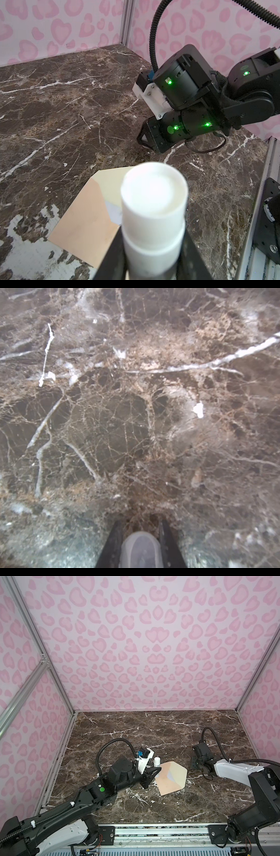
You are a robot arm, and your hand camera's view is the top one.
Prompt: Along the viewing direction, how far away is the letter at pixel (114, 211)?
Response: About 31.6 centimetres.

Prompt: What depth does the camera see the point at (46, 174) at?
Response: About 33.2 centimetres.

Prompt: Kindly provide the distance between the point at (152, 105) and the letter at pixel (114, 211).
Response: About 19.5 centimetres.

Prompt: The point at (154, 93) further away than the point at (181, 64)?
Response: Yep.

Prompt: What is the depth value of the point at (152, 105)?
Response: About 32.8 centimetres.

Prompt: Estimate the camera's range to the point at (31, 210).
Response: About 29.2 centimetres.

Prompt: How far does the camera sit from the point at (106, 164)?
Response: About 37.4 centimetres.

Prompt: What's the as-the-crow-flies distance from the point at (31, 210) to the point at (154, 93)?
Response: About 27.5 centimetres.

